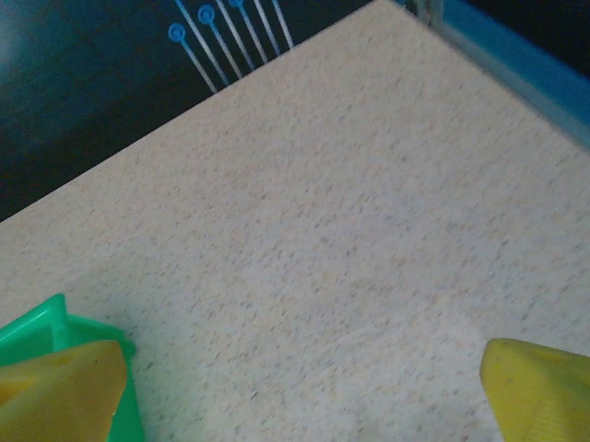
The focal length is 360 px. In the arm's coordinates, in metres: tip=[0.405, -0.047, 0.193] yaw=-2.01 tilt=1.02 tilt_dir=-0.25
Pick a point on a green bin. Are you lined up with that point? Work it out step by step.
Green bin: at (55, 331)
Going straight down, the gripper lands at: (383, 405)
Error right in the image: about -0.216 m
Error up in the image: about 0.049 m
Image right, in the arm's axes = (cos(yaw), sin(yaw)) = (cos(-2.01), sin(-2.01)) = (-0.425, -0.905)
Image up, in the arm's axes = (-sin(yaw), cos(yaw)) = (0.905, -0.425)
Move = error right * image right + error up * image up = -0.216 * (-0.425, -0.905) + 0.049 * (0.905, -0.425) = (0.136, 0.175) m
New position = tip + move = (0.405, -0.047) + (0.136, 0.175) = (0.541, 0.128) m
Length of the move = sqrt(0.136^2 + 0.175^2) = 0.222 m
Lined up (within 0.02 m)? 0.222 >= 0.02, so no
